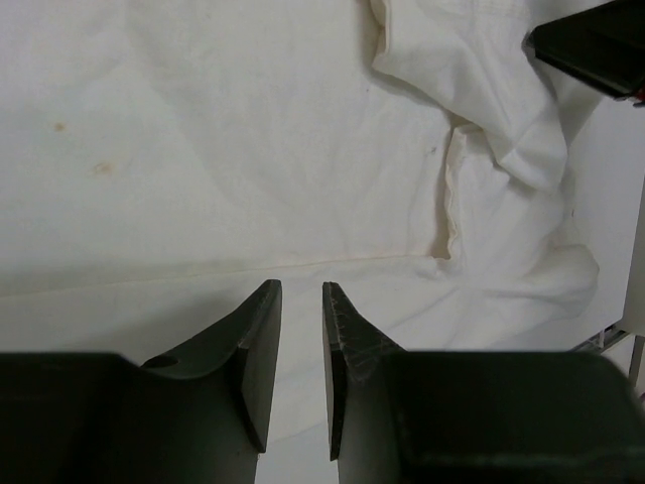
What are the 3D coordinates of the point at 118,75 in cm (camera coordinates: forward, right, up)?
(14.6, -7.3, 6.4)

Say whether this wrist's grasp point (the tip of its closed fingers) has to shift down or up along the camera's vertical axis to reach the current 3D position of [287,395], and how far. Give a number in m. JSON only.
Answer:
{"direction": "down", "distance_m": 0.067}

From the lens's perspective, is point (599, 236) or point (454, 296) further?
point (599, 236)

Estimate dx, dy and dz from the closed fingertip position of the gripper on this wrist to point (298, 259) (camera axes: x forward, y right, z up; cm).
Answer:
(6.2, -0.3, 0.9)

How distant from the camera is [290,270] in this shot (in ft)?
0.682

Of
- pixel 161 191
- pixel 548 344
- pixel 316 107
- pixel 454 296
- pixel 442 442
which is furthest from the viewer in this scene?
pixel 548 344

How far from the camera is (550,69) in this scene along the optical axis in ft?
1.067

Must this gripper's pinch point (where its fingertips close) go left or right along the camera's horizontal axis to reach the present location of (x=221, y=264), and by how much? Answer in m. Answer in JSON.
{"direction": "left", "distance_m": 0.038}

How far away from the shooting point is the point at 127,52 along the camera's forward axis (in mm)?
147

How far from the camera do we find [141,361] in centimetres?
16.8

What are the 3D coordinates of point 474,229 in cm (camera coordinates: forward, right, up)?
(31.1, 12.5, 1.3)

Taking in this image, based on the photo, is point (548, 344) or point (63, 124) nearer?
point (63, 124)

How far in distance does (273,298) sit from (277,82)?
11.0cm

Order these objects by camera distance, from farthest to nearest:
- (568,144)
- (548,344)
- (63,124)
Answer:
(548,344) → (568,144) → (63,124)

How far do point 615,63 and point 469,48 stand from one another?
0.416 feet

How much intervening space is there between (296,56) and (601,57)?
0.766 feet

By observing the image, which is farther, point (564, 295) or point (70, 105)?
point (564, 295)

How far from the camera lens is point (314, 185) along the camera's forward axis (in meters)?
0.210

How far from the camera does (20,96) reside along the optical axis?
13.0 centimetres

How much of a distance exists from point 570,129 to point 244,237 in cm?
37.1

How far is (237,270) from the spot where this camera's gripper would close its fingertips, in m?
0.052

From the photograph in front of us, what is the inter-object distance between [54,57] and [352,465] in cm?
15.5

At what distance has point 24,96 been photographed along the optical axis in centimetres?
13.1

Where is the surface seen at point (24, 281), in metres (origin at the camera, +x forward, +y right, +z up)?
(0.138, -0.102, -0.013)

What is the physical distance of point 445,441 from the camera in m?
0.032

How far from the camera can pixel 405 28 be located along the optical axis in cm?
21.0

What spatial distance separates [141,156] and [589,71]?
0.309 m
